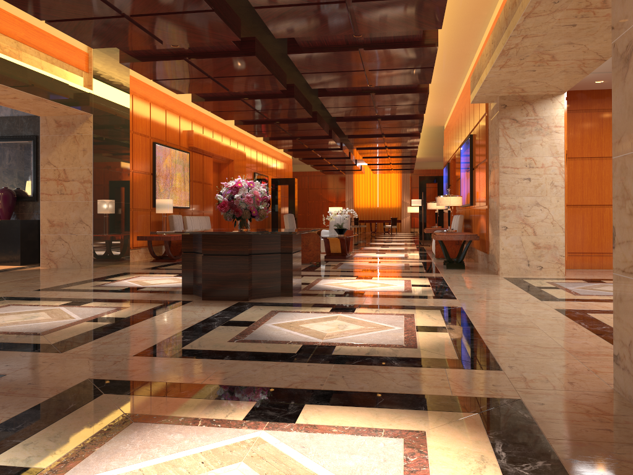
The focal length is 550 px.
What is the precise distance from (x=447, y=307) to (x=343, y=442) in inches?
137

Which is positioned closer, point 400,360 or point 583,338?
point 400,360

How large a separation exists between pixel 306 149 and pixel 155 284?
13.0 meters

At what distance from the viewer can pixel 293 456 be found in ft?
6.69

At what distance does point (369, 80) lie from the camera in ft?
31.8

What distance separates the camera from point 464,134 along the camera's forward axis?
1272 centimetres

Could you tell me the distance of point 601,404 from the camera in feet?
8.50

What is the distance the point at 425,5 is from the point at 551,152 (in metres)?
3.39

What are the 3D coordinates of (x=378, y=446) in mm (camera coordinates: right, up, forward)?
(242, -897, 2130)

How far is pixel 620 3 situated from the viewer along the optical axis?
2.72m

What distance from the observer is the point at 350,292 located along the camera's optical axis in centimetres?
647

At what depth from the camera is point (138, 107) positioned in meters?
11.6

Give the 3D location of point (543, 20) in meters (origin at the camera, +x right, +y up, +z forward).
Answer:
(2.13, 1.83, 5.16)

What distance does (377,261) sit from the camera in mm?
10964

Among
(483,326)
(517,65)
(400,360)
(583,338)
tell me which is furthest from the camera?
(517,65)

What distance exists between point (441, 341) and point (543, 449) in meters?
1.84

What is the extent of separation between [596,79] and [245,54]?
5.23 m

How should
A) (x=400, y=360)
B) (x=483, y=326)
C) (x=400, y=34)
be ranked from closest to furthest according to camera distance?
(x=400, y=360) < (x=483, y=326) < (x=400, y=34)

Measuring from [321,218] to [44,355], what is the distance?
30.2 m

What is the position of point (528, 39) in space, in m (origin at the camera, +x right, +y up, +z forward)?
(2.21, 1.83, 5.69)

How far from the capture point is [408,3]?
6.12m

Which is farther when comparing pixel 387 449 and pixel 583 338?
pixel 583 338

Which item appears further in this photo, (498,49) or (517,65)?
(517,65)
